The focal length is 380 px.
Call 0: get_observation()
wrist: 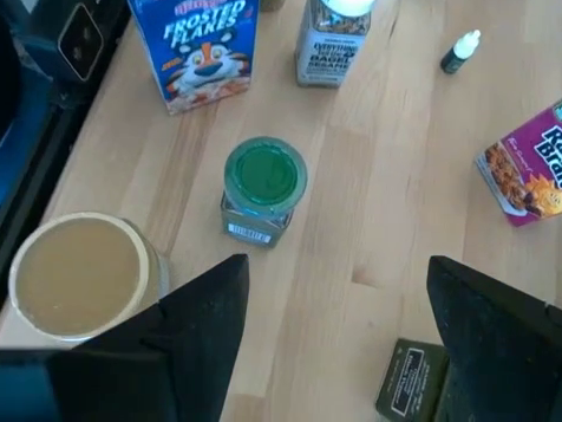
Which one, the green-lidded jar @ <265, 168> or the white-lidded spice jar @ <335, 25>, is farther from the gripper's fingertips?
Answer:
The white-lidded spice jar.
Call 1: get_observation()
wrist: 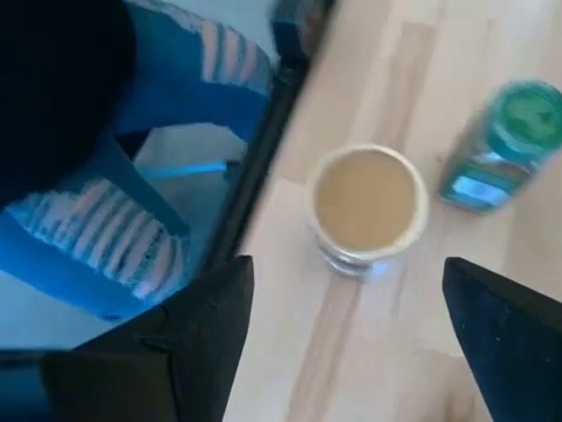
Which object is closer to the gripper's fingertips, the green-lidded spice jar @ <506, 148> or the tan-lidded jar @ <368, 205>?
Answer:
The tan-lidded jar.
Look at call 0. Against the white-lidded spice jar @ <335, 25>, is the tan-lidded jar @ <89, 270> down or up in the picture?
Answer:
Down.
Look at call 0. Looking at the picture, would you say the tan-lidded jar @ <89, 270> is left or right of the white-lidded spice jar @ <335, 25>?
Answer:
Left.
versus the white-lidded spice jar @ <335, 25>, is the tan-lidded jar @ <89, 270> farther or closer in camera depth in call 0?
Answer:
Closer.
